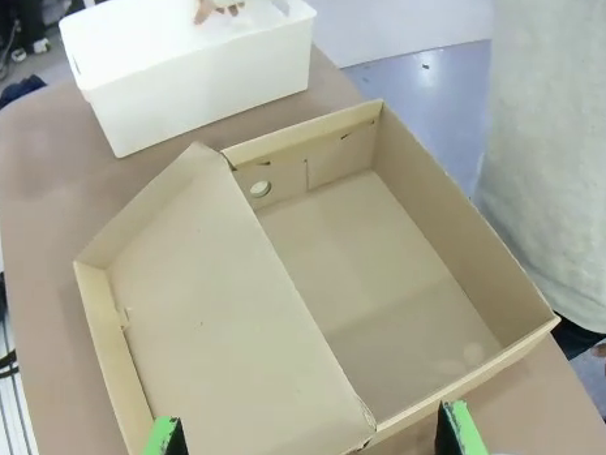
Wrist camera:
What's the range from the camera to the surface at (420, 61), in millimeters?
The depth is 2422 millimeters.
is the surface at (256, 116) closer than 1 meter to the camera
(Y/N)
Y
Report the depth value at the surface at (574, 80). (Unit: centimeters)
41.2 centimeters from the camera.
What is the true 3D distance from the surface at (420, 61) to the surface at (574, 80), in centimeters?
Close to 217.8 centimeters.
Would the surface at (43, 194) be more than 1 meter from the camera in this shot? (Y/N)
N
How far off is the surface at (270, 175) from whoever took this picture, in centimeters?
About 56.8 centimeters.
